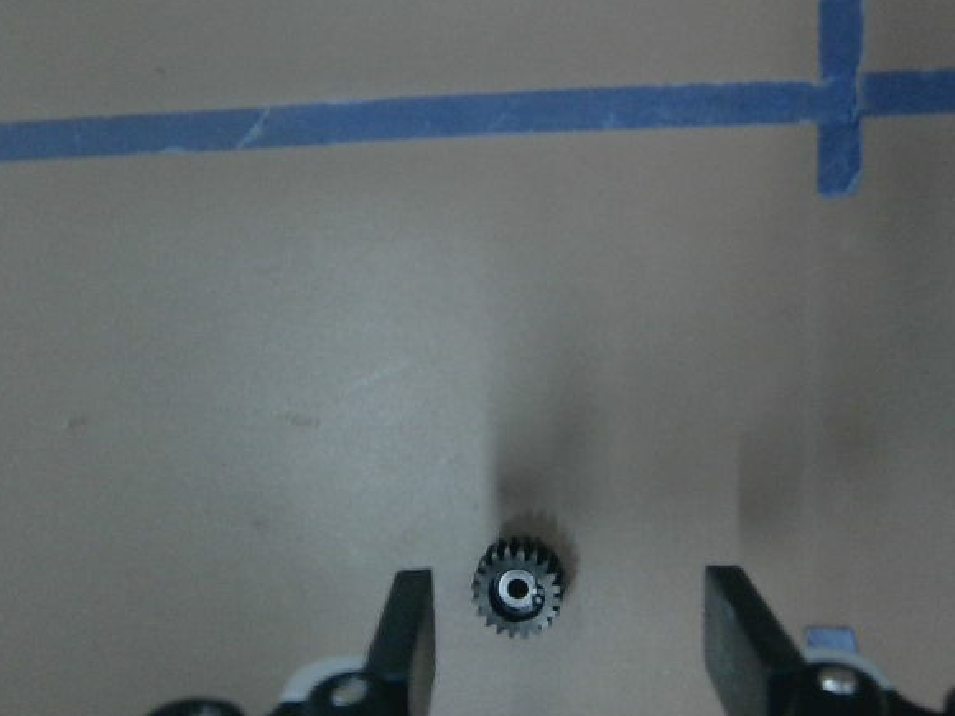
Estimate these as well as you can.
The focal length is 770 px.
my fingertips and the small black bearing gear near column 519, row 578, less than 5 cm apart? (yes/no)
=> Yes
